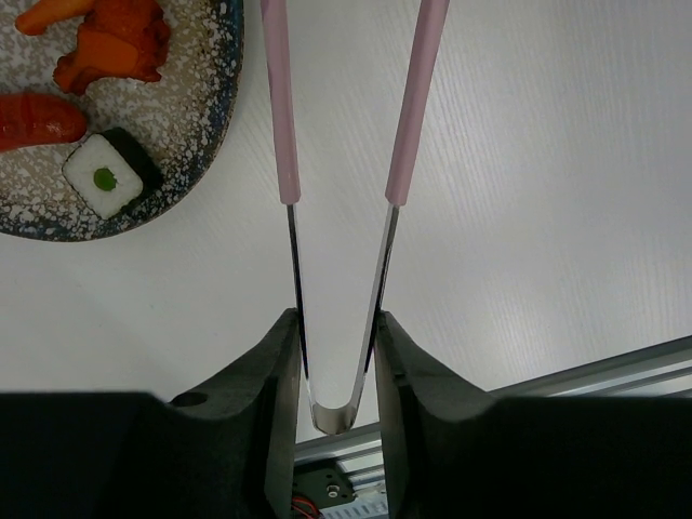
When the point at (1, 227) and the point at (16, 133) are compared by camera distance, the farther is the point at (1, 227).
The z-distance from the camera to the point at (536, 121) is 10 inches.
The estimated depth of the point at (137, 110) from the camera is 10 inches.
